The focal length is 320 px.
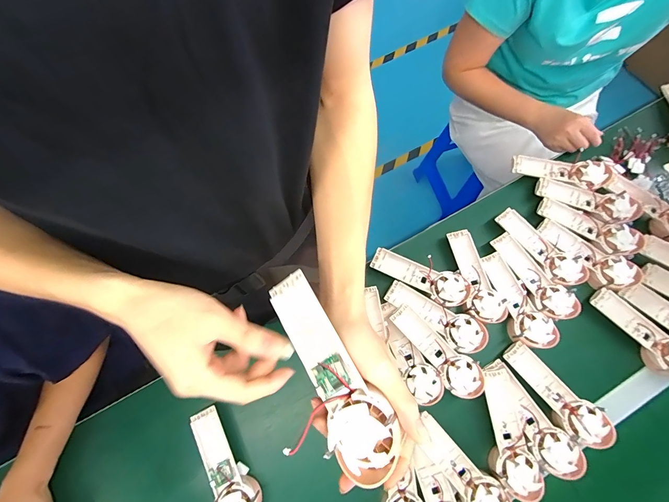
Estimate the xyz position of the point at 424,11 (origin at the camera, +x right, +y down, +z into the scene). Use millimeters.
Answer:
(197, -530, 717)

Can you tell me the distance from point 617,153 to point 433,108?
0.68 metres

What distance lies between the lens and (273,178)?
27.5 centimetres

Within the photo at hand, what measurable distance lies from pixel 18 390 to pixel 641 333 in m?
1.05

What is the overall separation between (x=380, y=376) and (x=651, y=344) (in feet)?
1.90

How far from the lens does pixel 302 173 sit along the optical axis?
301mm

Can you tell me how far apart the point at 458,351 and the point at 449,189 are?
36.65 inches

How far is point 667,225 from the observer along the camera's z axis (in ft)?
2.05

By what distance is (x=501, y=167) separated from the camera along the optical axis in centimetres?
89.4

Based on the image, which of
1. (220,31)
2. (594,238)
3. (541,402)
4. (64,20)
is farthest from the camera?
(594,238)

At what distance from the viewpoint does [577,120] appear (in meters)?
0.66

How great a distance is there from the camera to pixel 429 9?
0.71 meters

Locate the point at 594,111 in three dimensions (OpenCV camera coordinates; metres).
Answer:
(0.739, -0.397, 0.922)

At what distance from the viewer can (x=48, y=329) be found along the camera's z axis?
474 millimetres

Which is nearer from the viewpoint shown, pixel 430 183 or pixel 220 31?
pixel 220 31

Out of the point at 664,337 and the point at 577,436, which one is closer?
the point at 577,436

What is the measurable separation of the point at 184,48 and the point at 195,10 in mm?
19

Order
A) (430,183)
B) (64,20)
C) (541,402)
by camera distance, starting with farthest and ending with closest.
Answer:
(430,183) → (541,402) → (64,20)

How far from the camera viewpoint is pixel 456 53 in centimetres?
73.7

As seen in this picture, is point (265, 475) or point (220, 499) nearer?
point (220, 499)

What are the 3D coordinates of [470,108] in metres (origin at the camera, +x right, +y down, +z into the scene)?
(0.384, -0.403, 0.917)

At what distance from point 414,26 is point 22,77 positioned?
31.78 inches

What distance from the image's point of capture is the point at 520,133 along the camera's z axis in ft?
2.63
